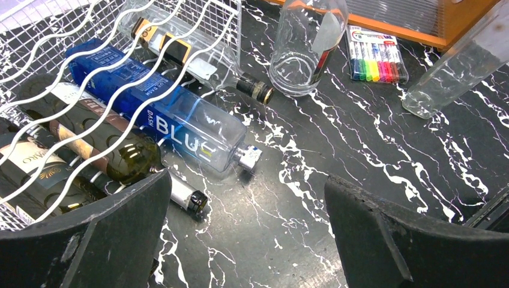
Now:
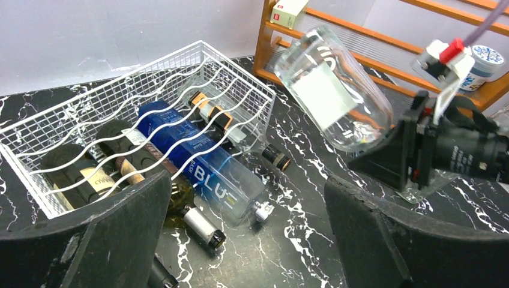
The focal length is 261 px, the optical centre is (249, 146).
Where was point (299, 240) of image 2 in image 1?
[297, 183]
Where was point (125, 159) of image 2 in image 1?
[59, 125]
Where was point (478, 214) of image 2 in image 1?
[500, 118]
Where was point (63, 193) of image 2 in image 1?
out of view
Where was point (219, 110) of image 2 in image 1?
[171, 37]
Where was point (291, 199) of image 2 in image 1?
[282, 137]
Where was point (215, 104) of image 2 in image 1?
[166, 31]
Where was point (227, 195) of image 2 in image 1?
[201, 147]
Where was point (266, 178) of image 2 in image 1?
[249, 117]
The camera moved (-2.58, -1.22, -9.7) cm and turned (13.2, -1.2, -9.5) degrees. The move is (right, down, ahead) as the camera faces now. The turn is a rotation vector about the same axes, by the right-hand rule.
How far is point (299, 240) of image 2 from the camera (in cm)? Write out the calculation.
Match in image 1: (297, 183)
Lens distortion: small
Without the rotation = (297, 183) rotated by (-13.2, 1.2, 9.5) degrees = (294, 256)
Parallax in y = 256 − 240 = 16 px
Pixels from centre = 256 − 146 = 110 px
Depth = (focal length × move down − pixels from centre × move ahead) / parallax = (261 × (-1.22) − 110 × (-9.7)) / 16 = (-318.42 − (-1067)) / 16 = 748.58 / 16 = 46.8 cm
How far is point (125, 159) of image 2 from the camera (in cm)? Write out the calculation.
Match in image 1: (59, 125)
Lens distortion: small
Without the rotation = (59, 125) rotated by (-13.2, 1.2, 9.5) degrees = (69, 155)
Parallax in x = 69 − 125 = -56 px
Pixels from centre = 69 − 249 = -180 px
Depth = (focal length × move right − pixels from centre × move ahead) / parallax = (261 × (-2.58) − (-180) × (-9.7)) / (-56) = (-673.38 − 1746) / (-56) = -2419.38 / (-56) = 43.2 cm
